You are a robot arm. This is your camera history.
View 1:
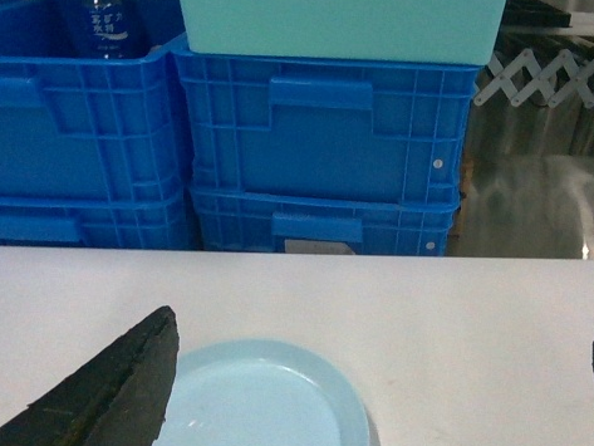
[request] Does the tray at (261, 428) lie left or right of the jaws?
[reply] Left
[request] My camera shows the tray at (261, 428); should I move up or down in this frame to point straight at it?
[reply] Down
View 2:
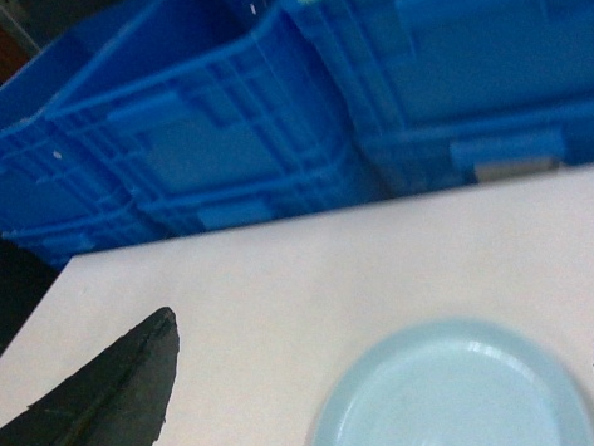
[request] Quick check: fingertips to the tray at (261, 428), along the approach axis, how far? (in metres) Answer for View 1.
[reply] 0.163m
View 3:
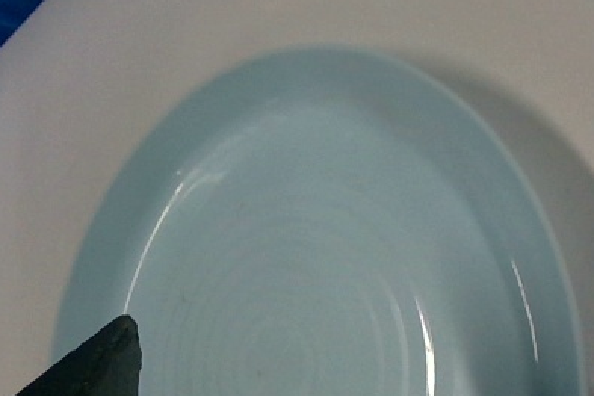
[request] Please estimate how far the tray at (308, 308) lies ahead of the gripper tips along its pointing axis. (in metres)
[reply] 0.063m
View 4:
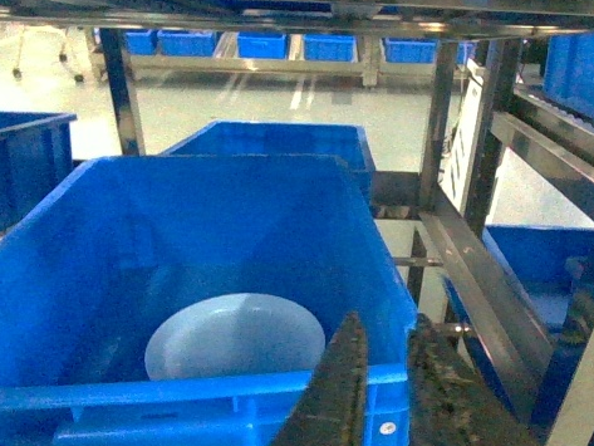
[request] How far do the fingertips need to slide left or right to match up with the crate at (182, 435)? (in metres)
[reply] Left: 0.095m
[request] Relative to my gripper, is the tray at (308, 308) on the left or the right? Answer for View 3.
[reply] Left
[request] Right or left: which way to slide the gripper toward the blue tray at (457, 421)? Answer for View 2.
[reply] Right
